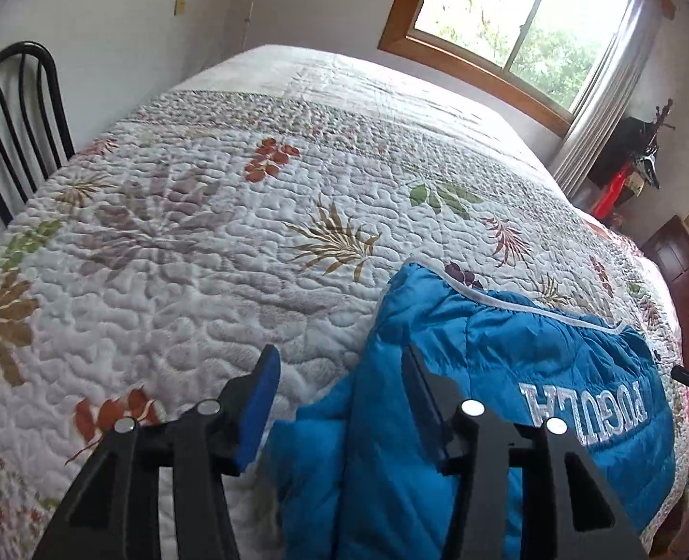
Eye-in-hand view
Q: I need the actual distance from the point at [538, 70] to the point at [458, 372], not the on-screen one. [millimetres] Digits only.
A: 2271
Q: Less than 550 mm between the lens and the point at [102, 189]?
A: yes
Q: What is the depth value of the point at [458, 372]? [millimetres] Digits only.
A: 159
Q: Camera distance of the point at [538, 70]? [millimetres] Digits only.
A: 1320
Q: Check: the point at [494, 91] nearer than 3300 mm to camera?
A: yes
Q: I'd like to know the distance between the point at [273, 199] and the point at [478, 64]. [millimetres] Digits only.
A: 1929
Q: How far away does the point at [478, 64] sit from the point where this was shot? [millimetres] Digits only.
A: 1378
